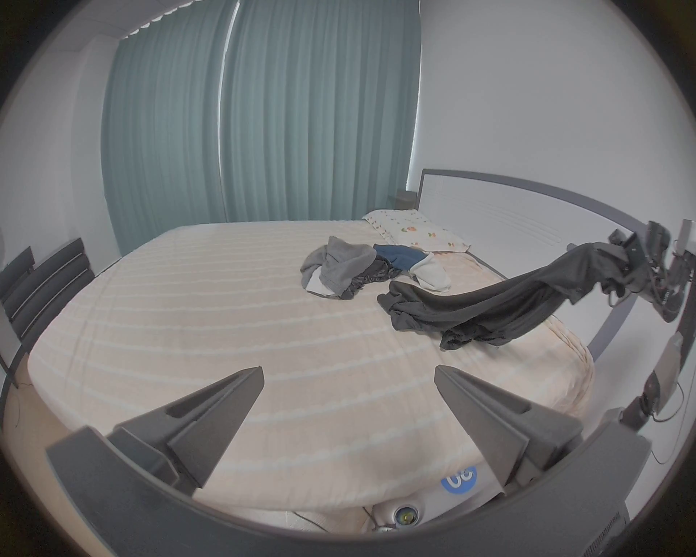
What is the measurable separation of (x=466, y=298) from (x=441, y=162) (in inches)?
46.74

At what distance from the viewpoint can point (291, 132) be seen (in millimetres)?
1276

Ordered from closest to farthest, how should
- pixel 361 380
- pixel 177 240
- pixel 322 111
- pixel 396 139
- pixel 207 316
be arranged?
1. pixel 361 380
2. pixel 207 316
3. pixel 177 240
4. pixel 322 111
5. pixel 396 139

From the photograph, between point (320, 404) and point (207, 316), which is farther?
point (207, 316)

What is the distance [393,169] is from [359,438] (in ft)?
6.29

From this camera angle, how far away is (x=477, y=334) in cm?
36.8

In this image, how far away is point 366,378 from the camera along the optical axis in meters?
0.34

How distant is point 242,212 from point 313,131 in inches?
37.22

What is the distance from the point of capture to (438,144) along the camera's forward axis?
3.570 feet

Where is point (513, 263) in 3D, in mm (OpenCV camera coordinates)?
(713, -65, 643)

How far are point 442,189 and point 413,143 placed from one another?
0.70 meters

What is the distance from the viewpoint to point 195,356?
32.4cm

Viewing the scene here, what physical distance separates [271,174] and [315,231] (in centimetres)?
82.7

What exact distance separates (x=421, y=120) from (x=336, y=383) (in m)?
1.92

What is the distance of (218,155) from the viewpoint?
1238 millimetres

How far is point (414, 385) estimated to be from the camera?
0.32 m

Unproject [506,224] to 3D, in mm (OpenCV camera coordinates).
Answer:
(706, -239, 663)

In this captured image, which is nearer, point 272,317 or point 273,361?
point 273,361

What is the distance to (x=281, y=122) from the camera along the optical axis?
121.0cm

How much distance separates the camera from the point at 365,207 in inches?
69.21

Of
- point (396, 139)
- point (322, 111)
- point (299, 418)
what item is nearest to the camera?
point (299, 418)

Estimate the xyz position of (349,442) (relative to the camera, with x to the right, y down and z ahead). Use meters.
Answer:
(0.004, 0.252, 0.232)

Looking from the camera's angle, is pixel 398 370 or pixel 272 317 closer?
pixel 398 370
